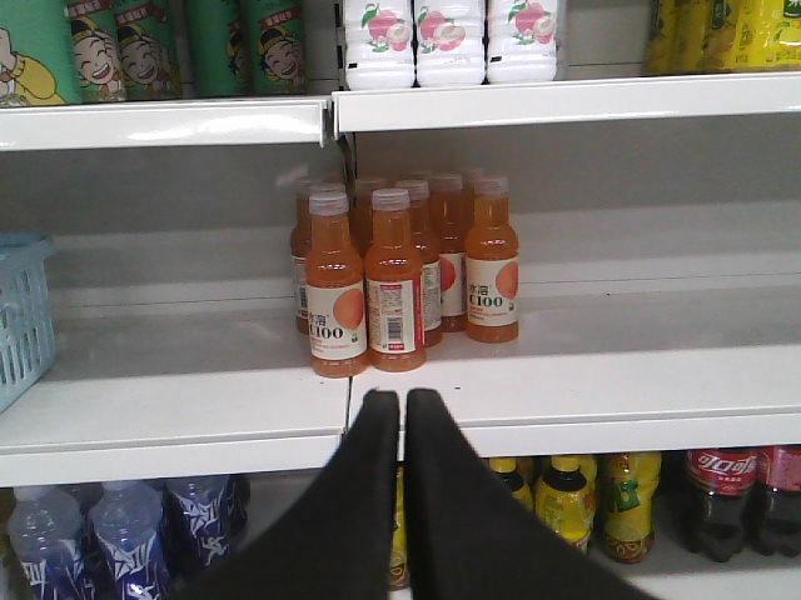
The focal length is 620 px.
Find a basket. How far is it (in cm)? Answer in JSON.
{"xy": [26, 324], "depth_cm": 65.8}
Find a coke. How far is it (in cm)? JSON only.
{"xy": [721, 474], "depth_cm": 74.8}
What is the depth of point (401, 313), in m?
0.659
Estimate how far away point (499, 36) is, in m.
0.549
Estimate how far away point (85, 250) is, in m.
0.861
